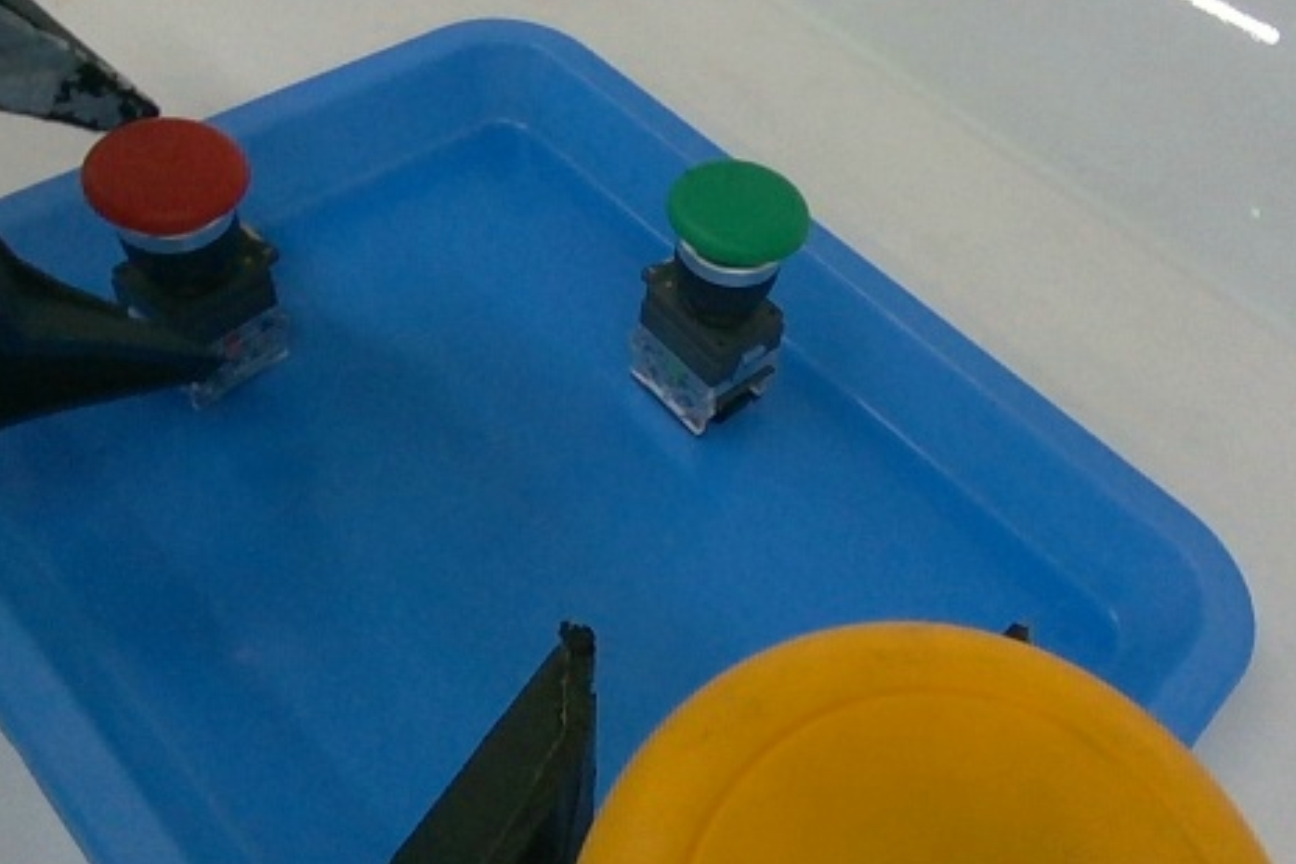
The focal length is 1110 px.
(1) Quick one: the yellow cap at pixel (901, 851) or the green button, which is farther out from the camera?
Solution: The green button lies farther out.
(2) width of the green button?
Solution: My estimate is 1.4 in.
